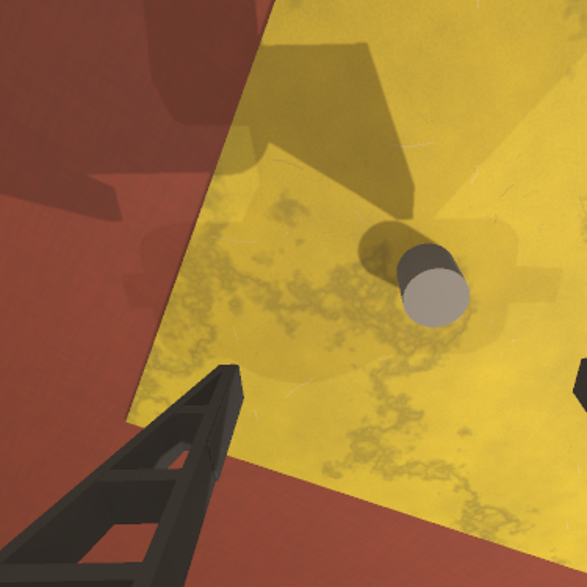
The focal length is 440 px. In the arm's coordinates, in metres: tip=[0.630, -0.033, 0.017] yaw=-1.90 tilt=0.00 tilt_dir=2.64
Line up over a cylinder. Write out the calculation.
Cylinder: at (432, 285)
Going straight down, the gripper lands at: (388, 272)
Error right in the image ≈ 0.013 m
Error up in the image ≈ 0.005 m, ignoring height (the point only appears below the landing spot because of the viewpoint)
Image right, in the arm's axes = (cos(yaw), sin(yaw)) = (cos(-1.90), sin(-1.90)) = (-0.323, -0.946)
Image up, in the arm's axes = (-sin(yaw), cos(yaw)) = (0.946, -0.323)
Move = error right × image right + error up × image up = 0.013 × (-0.323, -0.946) + 0.005 × (0.946, -0.323) = (0.001, -0.014) m
Goal = tip + move = (0.630, -0.033) + (0.001, -0.014) = (0.631, -0.047) m
Length of the move = √(0.001² + (-0.014)²) = 0.014 m
Lined up before moving (within 0.02 m)? 0.014 < 0.02, so yes
